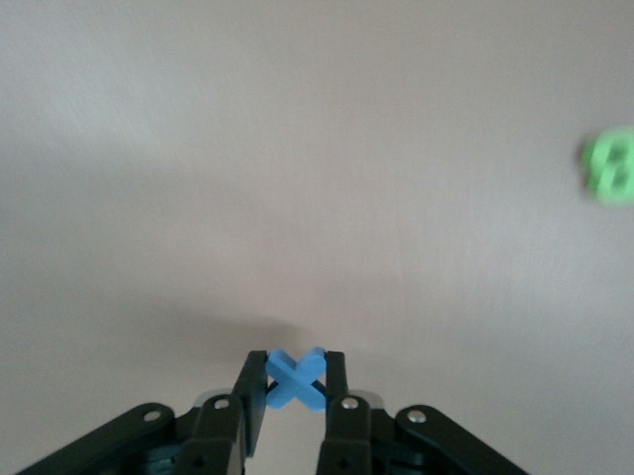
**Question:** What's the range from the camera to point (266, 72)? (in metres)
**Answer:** The distance between the lens and point (266, 72) is 0.177 m.

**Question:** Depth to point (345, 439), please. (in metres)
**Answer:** The distance between the lens and point (345, 439) is 0.095 m.

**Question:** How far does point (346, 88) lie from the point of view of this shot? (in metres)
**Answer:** Point (346, 88) has a depth from the camera of 0.179 m.

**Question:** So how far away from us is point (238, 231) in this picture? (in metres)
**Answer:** The picture puts point (238, 231) at a depth of 0.182 m.

